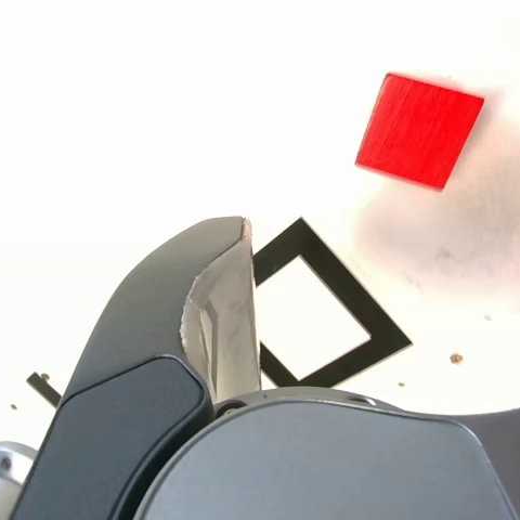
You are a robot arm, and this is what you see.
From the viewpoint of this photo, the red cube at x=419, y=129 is 18 centimeters away.
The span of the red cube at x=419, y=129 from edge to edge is 4 centimeters.
